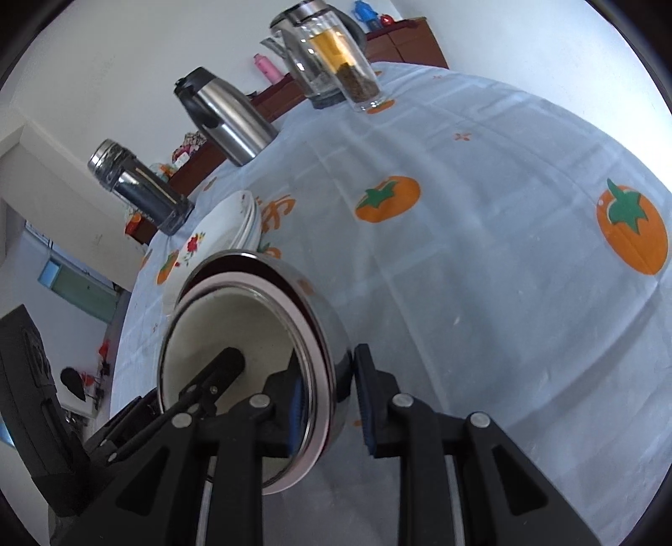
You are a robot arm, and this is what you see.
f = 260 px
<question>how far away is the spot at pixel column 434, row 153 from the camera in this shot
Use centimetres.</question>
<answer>21.4</answer>
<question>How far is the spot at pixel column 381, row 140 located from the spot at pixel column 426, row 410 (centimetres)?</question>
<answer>29.6</answer>
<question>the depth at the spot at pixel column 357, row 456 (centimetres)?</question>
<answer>12.8</answer>
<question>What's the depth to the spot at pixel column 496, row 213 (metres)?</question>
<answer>0.152</answer>
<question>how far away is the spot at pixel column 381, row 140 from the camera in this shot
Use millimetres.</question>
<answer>271</answer>
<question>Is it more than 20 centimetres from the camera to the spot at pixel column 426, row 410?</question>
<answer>No.</answer>
